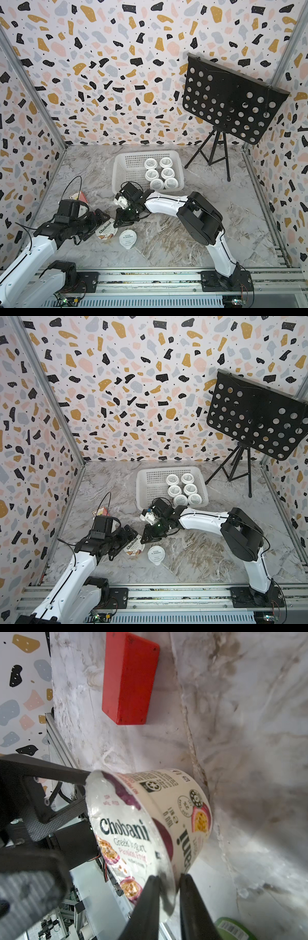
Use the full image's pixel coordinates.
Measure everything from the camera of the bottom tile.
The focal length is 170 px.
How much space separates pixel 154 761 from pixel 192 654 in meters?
0.083

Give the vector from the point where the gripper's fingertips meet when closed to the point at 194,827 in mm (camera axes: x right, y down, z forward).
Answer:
(14, -28, 5)

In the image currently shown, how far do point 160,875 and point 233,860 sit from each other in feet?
0.205

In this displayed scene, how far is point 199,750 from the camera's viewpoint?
0.122m

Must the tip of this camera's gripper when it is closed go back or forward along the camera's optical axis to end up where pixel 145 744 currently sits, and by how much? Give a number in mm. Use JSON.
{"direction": "forward", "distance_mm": 75}

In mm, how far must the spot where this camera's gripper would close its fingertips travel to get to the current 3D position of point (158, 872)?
14

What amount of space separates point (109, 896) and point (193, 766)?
351 mm

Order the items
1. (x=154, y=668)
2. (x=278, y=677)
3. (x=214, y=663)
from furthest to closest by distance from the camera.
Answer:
(x=154, y=668) → (x=214, y=663) → (x=278, y=677)

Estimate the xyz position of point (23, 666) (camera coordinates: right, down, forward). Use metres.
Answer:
(-0.256, -0.221, 0.368)

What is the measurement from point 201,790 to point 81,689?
0.235 meters

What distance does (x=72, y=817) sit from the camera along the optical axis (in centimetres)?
14.8

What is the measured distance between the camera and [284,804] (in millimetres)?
87

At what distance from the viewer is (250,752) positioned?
0.095 m

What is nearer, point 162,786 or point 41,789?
point 162,786

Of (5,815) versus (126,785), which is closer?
(126,785)

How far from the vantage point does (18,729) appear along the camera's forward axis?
1.450 feet

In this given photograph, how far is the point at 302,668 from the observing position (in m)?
0.070

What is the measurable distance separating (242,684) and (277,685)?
0.058 ft

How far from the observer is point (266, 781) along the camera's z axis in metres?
0.091

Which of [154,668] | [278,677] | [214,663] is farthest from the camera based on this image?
[154,668]

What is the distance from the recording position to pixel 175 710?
0.132 meters

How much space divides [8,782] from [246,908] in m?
0.188

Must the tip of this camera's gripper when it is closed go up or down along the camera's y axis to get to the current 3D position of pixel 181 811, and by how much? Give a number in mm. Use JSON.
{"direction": "up", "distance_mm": 37}

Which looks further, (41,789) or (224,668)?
(41,789)

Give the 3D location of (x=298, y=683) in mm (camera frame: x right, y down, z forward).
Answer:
(66, -44, 73)

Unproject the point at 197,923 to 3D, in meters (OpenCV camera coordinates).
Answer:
(0.016, 0.046, 0.061)

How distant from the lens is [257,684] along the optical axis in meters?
0.085
